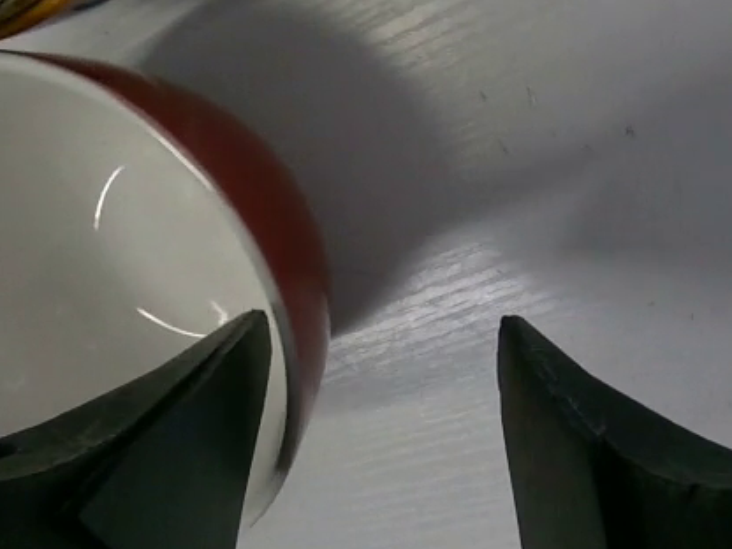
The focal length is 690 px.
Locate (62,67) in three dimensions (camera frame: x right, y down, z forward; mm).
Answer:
(-53, -36, 121)

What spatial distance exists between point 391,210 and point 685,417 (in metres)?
0.09

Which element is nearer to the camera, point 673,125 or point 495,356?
point 673,125

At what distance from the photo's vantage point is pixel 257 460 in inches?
5.87

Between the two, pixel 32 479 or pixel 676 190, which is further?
pixel 676 190

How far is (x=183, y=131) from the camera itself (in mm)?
119

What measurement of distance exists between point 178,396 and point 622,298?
0.365 feet

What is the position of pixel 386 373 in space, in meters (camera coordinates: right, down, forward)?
(0.006, 0.028, 0.198)

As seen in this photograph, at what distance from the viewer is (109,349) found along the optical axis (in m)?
0.20

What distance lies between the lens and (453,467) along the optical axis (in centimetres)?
20.3

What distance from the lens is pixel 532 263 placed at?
0.17 m

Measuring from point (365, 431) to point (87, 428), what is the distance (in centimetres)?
12.9

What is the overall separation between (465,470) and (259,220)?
0.11 m

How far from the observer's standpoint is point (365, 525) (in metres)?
0.22

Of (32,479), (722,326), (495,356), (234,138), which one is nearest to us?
(32,479)

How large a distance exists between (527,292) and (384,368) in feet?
0.16

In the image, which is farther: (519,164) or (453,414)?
(453,414)

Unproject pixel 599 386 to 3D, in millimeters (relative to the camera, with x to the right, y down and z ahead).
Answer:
(35, 17, 101)

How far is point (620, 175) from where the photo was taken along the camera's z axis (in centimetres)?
15.5

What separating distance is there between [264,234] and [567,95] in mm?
77

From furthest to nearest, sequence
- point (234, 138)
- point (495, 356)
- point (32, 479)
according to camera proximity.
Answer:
point (495, 356), point (234, 138), point (32, 479)

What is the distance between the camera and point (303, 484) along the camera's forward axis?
0.741 feet

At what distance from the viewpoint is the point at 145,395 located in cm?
10.0
